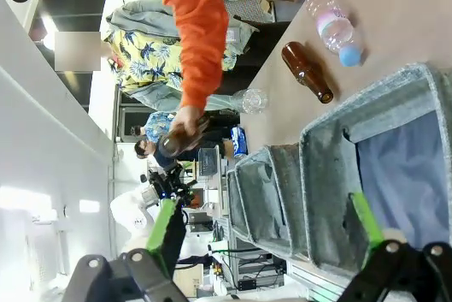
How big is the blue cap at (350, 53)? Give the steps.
Actual span ≈ 3.2 cm
Edges: (350, 44), (350, 66)
Span in pixels = 66 - 44 = 22 px
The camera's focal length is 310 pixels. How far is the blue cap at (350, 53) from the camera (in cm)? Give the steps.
Distance from the camera = focal length * actual span / span in pixels = 310 * 3.2 / 22 = 45.1 cm
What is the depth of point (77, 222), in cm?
328.3
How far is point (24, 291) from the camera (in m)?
1.74
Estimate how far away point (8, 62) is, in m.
2.10
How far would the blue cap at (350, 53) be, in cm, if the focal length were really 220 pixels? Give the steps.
Distance from the camera = focal length * actual span / span in pixels = 220 * 3.2 / 22 = 32.0 cm
